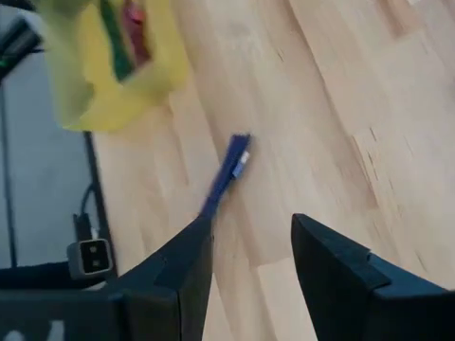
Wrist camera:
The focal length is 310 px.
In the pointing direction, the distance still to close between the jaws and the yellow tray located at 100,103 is 290 mm.
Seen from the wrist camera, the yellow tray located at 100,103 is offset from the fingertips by 168 mm to the left.
